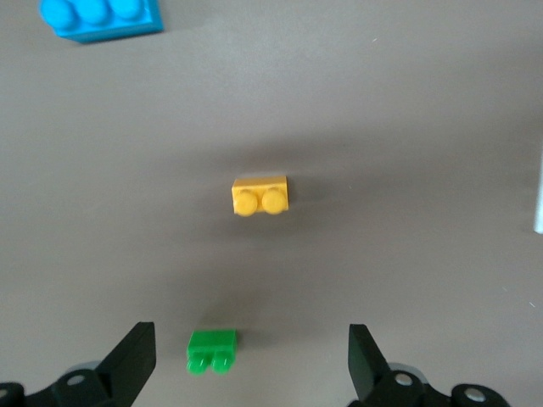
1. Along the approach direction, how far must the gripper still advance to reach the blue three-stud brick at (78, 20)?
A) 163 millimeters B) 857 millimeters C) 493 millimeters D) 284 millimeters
A)
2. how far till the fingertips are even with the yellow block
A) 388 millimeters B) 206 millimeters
B)
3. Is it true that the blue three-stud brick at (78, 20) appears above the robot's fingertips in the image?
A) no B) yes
B)
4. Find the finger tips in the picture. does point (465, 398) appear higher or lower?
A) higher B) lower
B)
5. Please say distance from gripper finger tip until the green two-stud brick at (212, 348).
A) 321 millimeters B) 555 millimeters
A)
